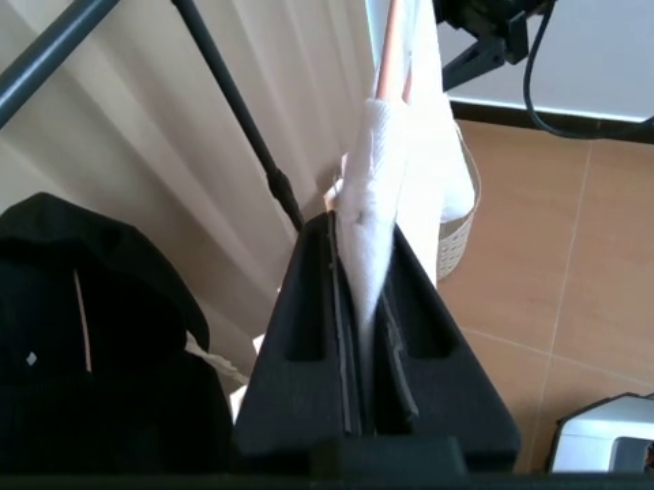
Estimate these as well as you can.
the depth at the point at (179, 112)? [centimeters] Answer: 79.3 cm.
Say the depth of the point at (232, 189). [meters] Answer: 0.997 m.
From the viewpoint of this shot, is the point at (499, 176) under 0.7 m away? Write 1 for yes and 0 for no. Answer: 0
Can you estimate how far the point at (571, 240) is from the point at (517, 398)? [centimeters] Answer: 51.3 cm.
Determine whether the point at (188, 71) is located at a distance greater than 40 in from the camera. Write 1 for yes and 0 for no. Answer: 0
